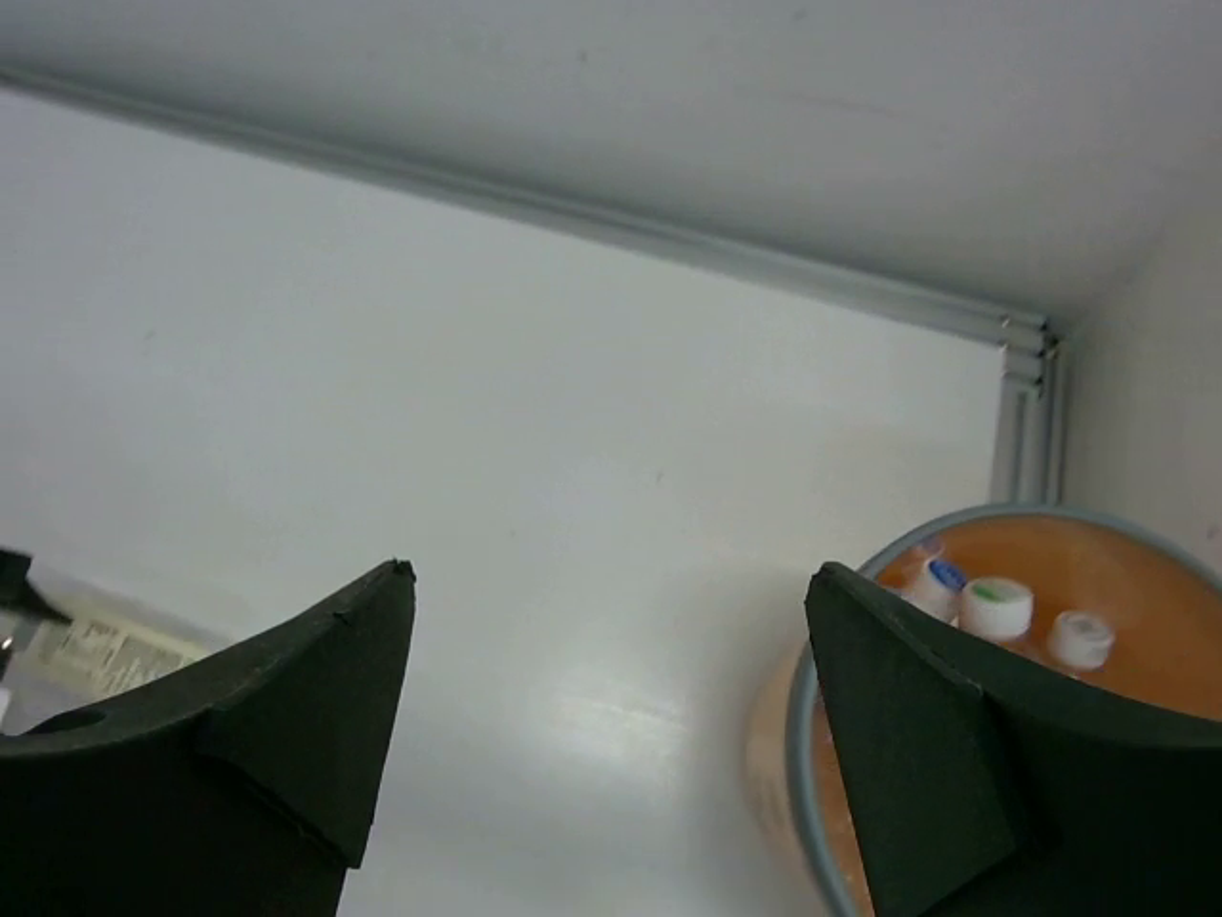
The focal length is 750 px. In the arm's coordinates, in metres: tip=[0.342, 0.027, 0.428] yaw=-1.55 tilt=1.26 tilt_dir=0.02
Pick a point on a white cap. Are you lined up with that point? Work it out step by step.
White cap: pixel (999, 606)
Where the gripper would land if it went straight down: (609, 730)
Gap right in the picture ≈ 0.195 m
Gap up in the picture ≈ 0.043 m
Picture right, in the arm's axes = (cos(yaw), sin(yaw)) = (cos(-1.55), sin(-1.55)) = (0.021, -1.000)
Picture up, in the arm's axes = (-sin(yaw), cos(yaw)) = (1.000, 0.021)
Move = gap right · picture right + gap up · picture up = 0.195 · (0.021, -1.000) + 0.043 · (1.000, 0.021) = (0.047, -0.194) m
Target = tip + move = (0.342, 0.027) + (0.047, -0.194) = (0.389, -0.167) m
Length of the move = √(0.047² + (-0.194)²) = 0.200 m
Lined up (within 0.02 m)? 0.200 ≥ 0.02, so no
